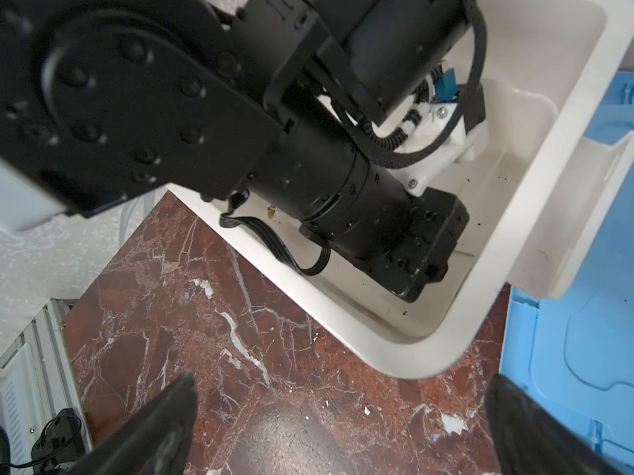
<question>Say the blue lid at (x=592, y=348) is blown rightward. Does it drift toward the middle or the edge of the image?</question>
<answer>the edge</answer>
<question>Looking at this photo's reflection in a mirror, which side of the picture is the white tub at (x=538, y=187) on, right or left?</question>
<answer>left</answer>
